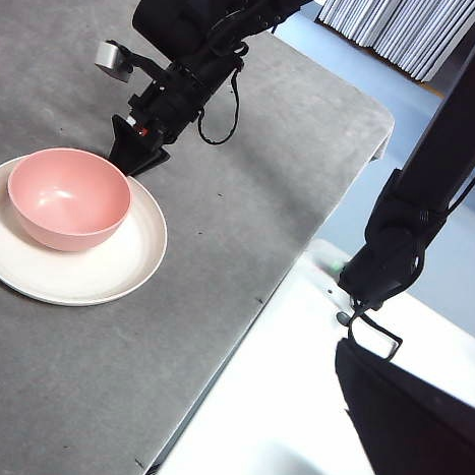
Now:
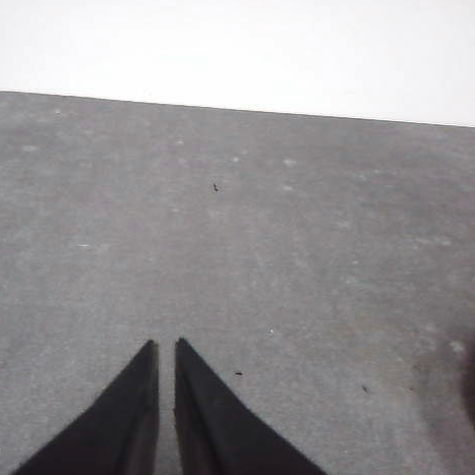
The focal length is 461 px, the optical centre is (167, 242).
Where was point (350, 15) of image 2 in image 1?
out of view
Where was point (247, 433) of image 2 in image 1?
on the gripper
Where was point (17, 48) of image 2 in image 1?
out of view
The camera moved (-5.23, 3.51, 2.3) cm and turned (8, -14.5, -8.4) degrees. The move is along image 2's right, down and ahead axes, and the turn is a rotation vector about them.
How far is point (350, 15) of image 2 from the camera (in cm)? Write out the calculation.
Same point in image 1: out of view, so can't triangulate
Depth ≈ 64.0 cm
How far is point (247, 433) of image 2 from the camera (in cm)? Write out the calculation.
Same point in image 1: it moves with the camera, so can't triangulate
Depth ≈ 7.8 cm
